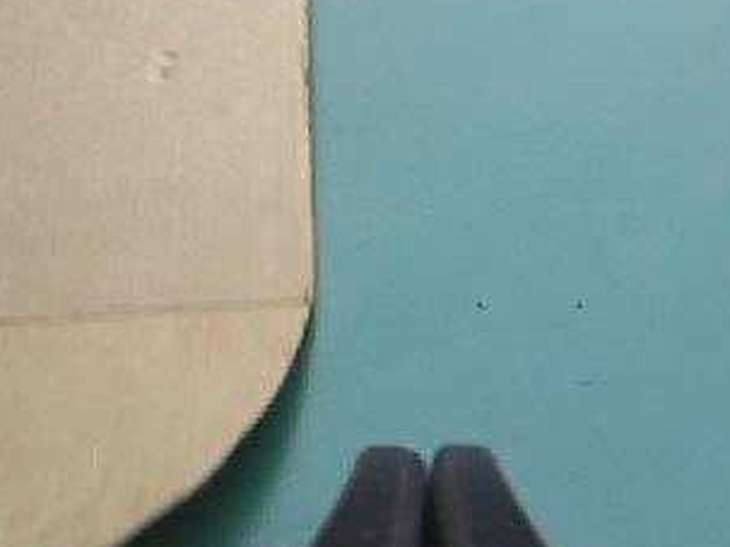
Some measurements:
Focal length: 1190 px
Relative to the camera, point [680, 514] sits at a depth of 26.8 cm.
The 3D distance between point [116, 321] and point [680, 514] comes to 14.0 cm.
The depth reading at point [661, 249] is 31.4 cm.
